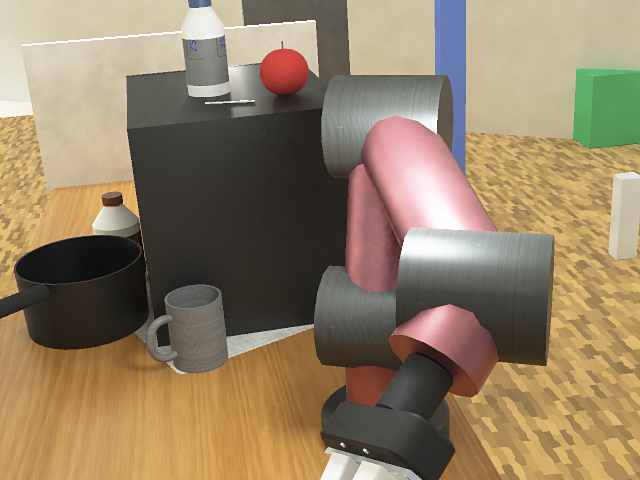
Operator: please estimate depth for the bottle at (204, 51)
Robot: 1.156m
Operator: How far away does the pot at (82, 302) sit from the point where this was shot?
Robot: 1.132m
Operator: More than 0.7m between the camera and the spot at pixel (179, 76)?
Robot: Yep
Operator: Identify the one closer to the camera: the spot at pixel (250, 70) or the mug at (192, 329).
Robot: The mug at (192, 329)
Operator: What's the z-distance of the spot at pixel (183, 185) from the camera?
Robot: 1.079m
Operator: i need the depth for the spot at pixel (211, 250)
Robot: 1.117m
